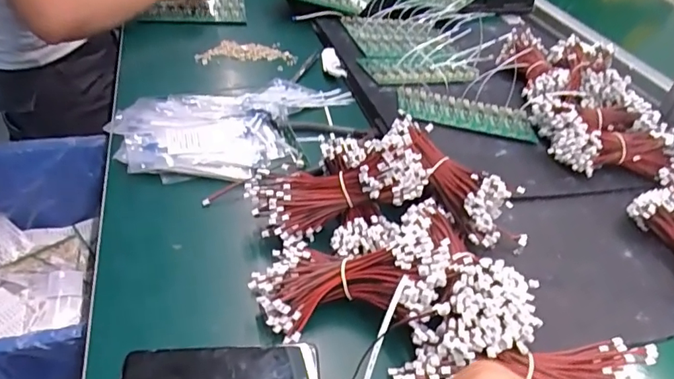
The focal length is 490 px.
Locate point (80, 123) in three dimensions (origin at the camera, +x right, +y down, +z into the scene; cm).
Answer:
(-48.7, -12.5, 93.4)

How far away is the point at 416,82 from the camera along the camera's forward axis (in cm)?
75.4

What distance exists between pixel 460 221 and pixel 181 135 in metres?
0.336

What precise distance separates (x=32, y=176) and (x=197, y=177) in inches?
16.46

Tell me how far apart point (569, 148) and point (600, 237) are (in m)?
0.131

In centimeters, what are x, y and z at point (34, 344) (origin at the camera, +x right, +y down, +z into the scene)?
(-34.5, 17.7, 55.9)

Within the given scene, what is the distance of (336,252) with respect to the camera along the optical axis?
46.9 centimetres

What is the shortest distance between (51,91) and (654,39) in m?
1.689

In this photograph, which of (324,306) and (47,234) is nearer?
(324,306)

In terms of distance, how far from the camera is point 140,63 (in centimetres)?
73.5

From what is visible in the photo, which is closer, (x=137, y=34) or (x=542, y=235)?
(x=542, y=235)

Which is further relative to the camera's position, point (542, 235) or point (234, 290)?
point (542, 235)

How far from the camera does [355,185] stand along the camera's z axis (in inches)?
19.29

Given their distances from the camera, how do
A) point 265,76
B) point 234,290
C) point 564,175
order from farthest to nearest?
point 265,76, point 564,175, point 234,290

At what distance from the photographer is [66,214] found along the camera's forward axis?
2.860 feet

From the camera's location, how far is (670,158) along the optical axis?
24.68 inches

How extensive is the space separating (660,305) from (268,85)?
555mm

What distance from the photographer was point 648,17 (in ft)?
4.966

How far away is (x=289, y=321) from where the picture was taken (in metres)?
0.425

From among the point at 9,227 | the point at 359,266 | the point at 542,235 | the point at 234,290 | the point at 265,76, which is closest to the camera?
the point at 359,266

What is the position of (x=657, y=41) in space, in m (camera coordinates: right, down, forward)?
(1.016, -0.470, 1.554)

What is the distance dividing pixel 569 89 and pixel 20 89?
93.4 centimetres

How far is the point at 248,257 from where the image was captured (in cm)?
51.5
